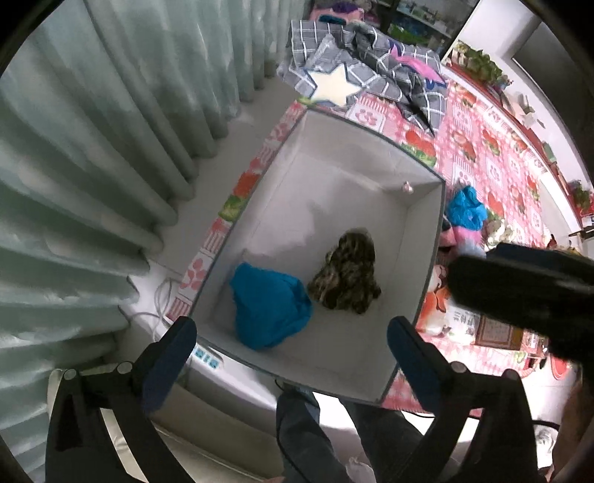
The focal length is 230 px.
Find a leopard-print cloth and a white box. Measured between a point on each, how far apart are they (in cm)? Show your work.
Leopard-print cloth: pixel (347, 277), depth ≈ 25.8 cm
White box: pixel (423, 237), depth ≈ 25.2 cm
Difference in the image plane ≈ 11.2 cm
Depth difference = 25.8 − 25.2 = 0.6 cm
Total distance = √(difference in the image plane² + depth difference²) = √(11.2² + 0.6²) = 11.2 cm
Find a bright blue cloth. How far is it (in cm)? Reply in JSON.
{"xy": [268, 308], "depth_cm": 23.3}
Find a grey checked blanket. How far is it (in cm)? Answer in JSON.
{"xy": [393, 77], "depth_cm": 33.1}
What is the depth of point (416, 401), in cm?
26.2
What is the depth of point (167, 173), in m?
0.665
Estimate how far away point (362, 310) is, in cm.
27.7
